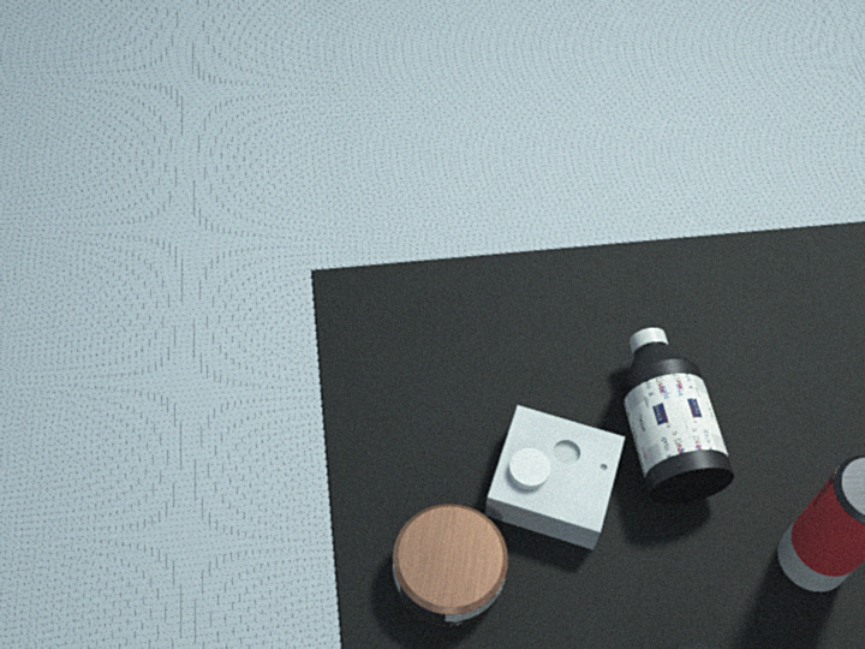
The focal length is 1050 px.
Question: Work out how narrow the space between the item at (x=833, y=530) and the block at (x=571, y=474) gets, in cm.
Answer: 13.6 centimetres

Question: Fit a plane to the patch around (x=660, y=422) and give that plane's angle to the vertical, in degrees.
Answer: 54°

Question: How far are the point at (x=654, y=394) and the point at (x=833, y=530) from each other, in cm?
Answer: 16.7 centimetres

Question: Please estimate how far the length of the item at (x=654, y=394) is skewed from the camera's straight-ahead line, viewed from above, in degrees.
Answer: 10°

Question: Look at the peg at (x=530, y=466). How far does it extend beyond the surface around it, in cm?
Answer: 0.7 centimetres

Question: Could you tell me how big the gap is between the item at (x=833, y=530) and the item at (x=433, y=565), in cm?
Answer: 21.2 centimetres

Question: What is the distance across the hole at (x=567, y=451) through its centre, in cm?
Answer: 2.1 centimetres

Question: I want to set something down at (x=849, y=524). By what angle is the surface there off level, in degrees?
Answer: 90°

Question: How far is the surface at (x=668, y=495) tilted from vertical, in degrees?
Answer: 0°

